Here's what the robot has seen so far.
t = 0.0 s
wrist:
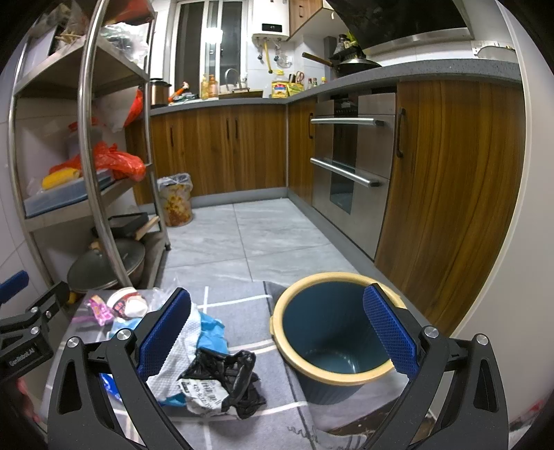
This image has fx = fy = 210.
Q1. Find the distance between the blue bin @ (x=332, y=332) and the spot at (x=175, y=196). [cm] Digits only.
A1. 114.3

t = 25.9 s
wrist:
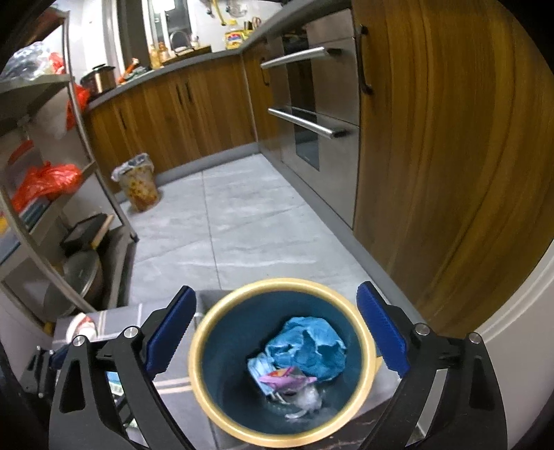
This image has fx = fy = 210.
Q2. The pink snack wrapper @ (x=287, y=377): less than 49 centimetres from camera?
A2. Yes.

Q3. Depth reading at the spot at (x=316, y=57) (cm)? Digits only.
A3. 42.6

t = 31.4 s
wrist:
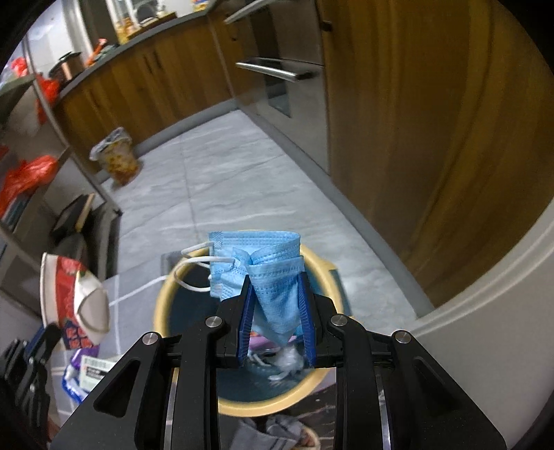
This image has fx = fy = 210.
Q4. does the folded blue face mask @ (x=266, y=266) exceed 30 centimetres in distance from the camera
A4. No.

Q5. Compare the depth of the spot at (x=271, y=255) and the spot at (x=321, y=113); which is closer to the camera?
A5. spot at (x=271, y=255)

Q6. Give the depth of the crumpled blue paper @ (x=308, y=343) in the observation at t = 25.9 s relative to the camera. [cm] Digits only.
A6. 35.5

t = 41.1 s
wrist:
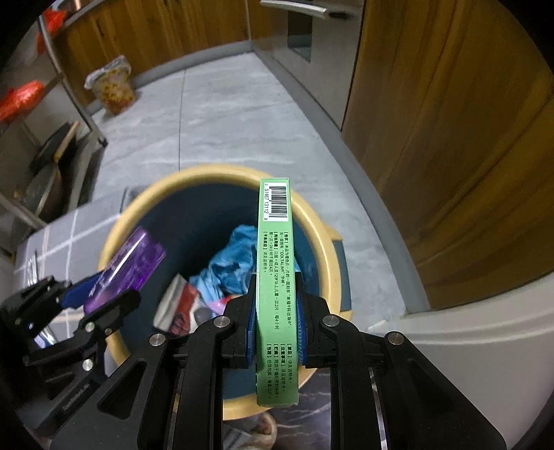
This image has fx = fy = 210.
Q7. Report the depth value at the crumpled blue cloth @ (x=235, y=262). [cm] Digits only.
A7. 30.9

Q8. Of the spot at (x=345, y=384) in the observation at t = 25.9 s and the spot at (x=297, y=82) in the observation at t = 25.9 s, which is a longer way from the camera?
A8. spot at (x=297, y=82) in the observation at t = 25.9 s

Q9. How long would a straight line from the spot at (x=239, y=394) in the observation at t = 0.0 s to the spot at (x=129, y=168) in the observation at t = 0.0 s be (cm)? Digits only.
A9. 65.9

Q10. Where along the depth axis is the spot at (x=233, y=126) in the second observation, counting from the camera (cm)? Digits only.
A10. 130.5

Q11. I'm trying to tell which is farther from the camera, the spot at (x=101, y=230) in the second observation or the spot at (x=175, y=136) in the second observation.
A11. spot at (x=175, y=136) in the second observation

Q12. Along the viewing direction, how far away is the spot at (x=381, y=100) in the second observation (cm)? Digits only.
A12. 31.6

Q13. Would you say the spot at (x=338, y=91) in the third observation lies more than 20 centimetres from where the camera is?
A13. Yes.

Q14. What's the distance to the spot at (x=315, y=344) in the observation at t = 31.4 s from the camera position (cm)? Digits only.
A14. 6.8

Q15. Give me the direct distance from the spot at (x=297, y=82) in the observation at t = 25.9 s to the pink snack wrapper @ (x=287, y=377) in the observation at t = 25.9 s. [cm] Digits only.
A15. 80.2

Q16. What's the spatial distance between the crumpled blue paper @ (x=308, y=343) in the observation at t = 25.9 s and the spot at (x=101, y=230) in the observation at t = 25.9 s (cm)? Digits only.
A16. 85.0

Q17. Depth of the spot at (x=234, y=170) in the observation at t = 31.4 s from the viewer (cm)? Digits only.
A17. 87.3

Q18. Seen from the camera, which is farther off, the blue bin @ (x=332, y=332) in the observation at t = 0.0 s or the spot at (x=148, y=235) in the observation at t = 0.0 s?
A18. spot at (x=148, y=235) in the observation at t = 0.0 s

